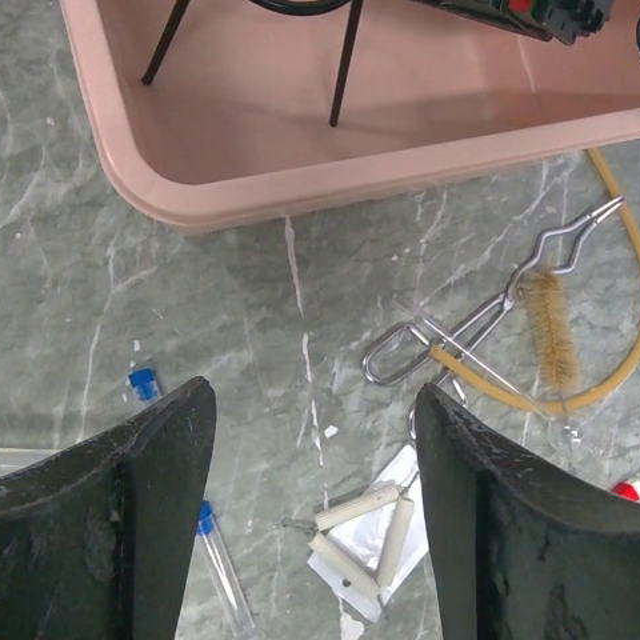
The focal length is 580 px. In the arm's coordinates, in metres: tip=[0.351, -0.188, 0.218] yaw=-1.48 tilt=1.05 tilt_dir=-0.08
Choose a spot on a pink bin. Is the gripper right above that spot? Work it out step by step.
Pink bin: at (474, 100)
Spot straight below the gripper: (226, 397)
Gap right in the image ≈ 0.165 m
Gap up in the image ≈ 0.214 m
Image right, in the arm's axes = (cos(yaw), sin(yaw)) = (cos(-1.48), sin(-1.48)) = (0.091, -0.996)
Image up, in the arm's axes = (-sin(yaw), cos(yaw)) = (0.996, 0.091)
Move = gap right · image right + gap up · image up = 0.165 · (0.091, -0.996) + 0.214 · (0.996, 0.091) = (0.228, -0.145) m
New position = tip + move = (0.351, -0.188) + (0.228, -0.145) = (0.579, -0.333) m
Distance to move = √(0.228² + (-0.145)²) = 0.270 m
Lined up (within 0.02 m)? 0.270 ≥ 0.02, so no
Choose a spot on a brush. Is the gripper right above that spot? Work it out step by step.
Brush: at (544, 296)
Spot straight below the gripper: (226, 397)
Gap right in the image ≈ 0.210 m
Gap up in the image ≈ 0.072 m
Image right, in the arm's axes = (cos(yaw), sin(yaw)) = (cos(-1.48), sin(-1.48)) = (0.091, -0.996)
Image up, in the arm's axes = (-sin(yaw), cos(yaw)) = (0.996, 0.091)
Move = gap right · image right + gap up · image up = 0.210 · (0.091, -0.996) + 0.072 · (0.996, 0.091) = (0.091, -0.203) m
New position = tip + move = (0.351, -0.188) + (0.091, -0.203) = (0.442, -0.391) m
Distance to move = √(0.091² + (-0.203)²) = 0.222 m
Lined up (within 0.02 m)? 0.222 ≥ 0.02, so no
